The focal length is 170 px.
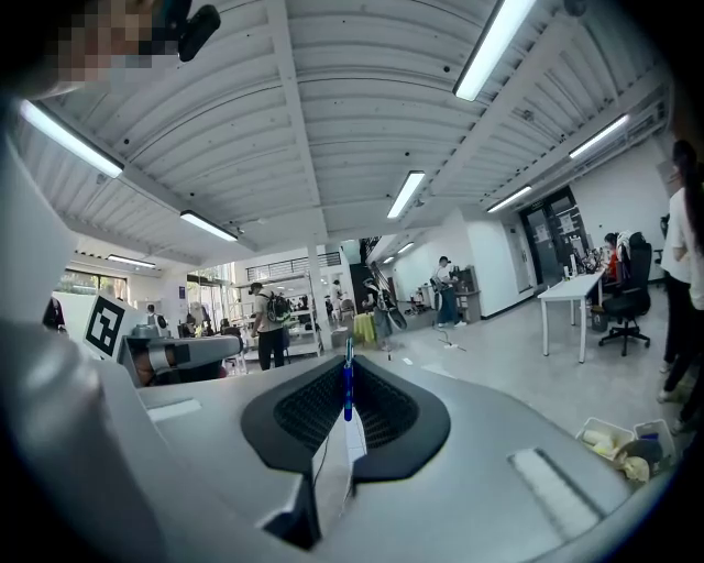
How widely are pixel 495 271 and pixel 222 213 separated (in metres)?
5.876

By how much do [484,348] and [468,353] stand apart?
0.301m

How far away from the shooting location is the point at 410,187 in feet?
6.549

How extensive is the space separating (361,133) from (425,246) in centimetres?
439.1

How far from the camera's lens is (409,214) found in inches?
144.96

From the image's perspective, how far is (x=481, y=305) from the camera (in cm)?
327.6

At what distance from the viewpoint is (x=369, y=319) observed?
3.245 meters

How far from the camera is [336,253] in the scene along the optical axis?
5.867 m

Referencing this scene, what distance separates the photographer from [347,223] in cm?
387.0

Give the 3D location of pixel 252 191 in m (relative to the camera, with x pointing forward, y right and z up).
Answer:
(2.055, -1.469, 1.245)

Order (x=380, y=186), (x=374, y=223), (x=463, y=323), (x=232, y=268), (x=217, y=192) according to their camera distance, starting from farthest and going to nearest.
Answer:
(x=232, y=268)
(x=374, y=223)
(x=463, y=323)
(x=380, y=186)
(x=217, y=192)

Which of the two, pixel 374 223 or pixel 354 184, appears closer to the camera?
pixel 354 184

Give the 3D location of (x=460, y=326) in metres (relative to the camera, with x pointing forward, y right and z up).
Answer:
(3.311, 2.438, -1.118)

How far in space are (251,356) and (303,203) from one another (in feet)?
11.917

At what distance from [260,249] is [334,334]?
2.976 metres

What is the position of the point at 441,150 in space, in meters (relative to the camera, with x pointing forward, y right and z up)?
(1.781, 1.210, 1.736)

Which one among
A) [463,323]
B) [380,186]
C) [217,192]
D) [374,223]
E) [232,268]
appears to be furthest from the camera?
[232,268]

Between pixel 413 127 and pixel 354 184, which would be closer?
pixel 413 127

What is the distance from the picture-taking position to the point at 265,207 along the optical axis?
2524mm

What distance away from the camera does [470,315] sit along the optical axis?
3271 mm

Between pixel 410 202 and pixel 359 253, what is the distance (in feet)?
9.586

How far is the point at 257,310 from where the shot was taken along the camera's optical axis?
7.677ft

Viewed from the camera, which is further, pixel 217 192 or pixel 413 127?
pixel 217 192
